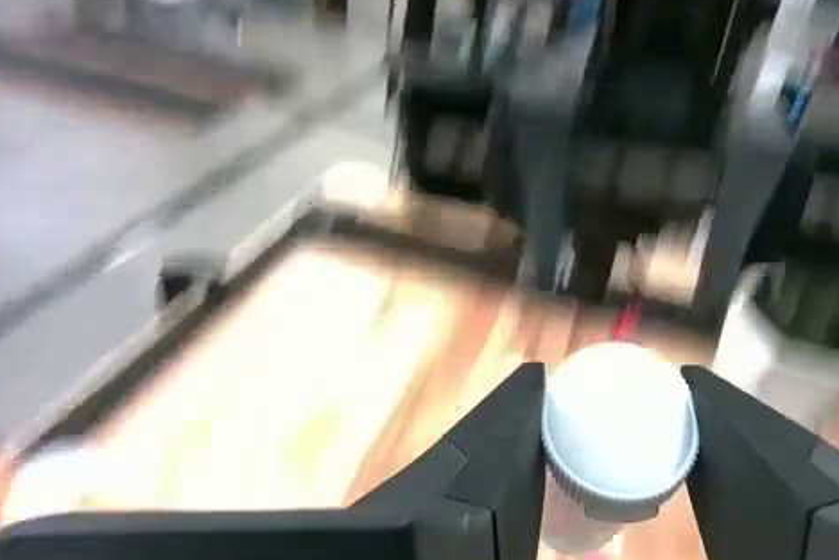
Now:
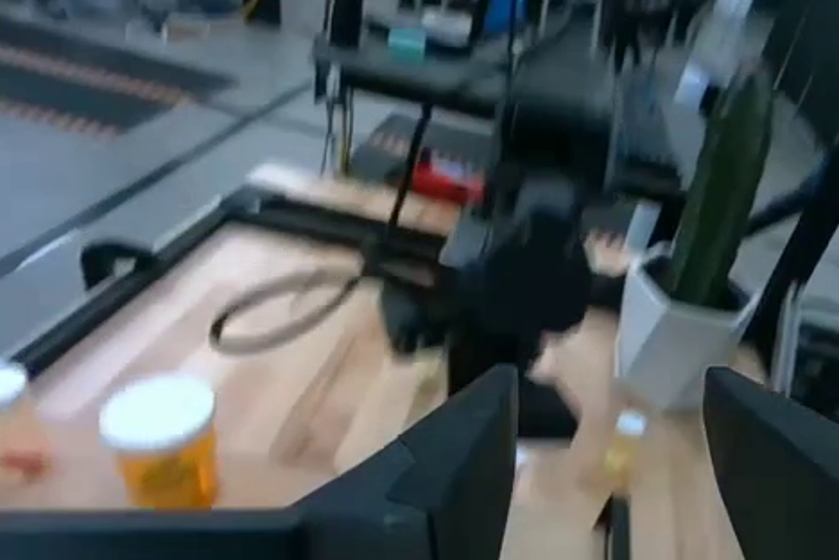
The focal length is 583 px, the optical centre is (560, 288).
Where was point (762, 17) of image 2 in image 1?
[834, 5]
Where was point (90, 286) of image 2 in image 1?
[164, 304]
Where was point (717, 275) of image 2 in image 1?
[836, 314]
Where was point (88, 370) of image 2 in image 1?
[165, 401]
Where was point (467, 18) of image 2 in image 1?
[540, 16]
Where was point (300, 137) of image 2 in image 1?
[365, 132]
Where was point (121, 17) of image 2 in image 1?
[199, 15]
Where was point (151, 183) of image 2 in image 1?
[225, 179]
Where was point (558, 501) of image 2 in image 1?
out of view
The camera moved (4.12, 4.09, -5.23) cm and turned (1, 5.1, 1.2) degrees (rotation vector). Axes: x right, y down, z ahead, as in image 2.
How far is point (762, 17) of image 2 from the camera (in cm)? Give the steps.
In image 1: (834, 5)
Lens distortion: small
Without the rotation = (834, 5) rotated by (-1, -5.1, -1.2) degrees = (766, 22)
Disparity in y = 22 − 17 = 5 px, too small to triangulate
Estimated depth ≈ 483.0 cm
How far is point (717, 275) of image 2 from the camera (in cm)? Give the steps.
In image 1: (836, 314)
Lens distortion: small
Without the rotation = (836, 314) rotated by (-1, -5.1, -1.2) degrees = (776, 318)
Disparity in x = 776 − 717 = 59 px
Pixels from centre = 776 − 560 = 216 px
Depth = (focal length × move right − pixels from centre × move ahead) ÷ disparity = (583 × 4.12 − 216 × (-5.23)) ÷ 59 = (2401.96 − (-1129.68)) ÷ 59 = 3531.64 ÷ 59 = 59.9 cm
